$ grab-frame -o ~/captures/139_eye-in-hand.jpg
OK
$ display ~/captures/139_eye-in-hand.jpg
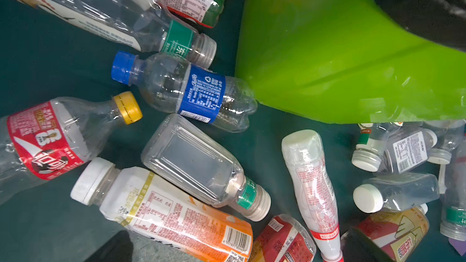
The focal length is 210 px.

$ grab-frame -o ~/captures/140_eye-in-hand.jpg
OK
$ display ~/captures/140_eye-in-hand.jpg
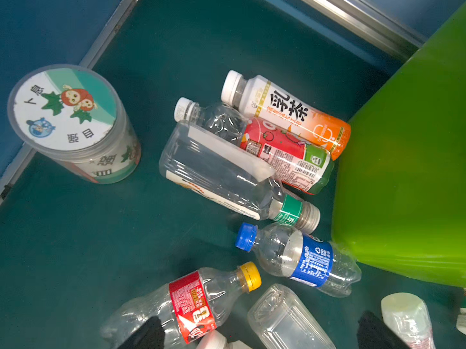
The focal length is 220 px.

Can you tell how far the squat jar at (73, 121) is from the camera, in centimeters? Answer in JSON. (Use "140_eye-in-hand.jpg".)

{"result_cm": 18.8}

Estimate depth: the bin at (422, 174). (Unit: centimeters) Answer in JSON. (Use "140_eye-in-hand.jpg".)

{"result_cm": 20.0}

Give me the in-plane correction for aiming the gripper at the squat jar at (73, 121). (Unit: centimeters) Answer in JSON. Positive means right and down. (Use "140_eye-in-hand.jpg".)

{"right_cm": -15.8, "down_cm": -5.9}

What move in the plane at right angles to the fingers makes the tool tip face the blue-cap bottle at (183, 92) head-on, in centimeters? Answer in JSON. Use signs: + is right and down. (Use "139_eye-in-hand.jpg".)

{"right_cm": -5.2, "down_cm": -1.0}

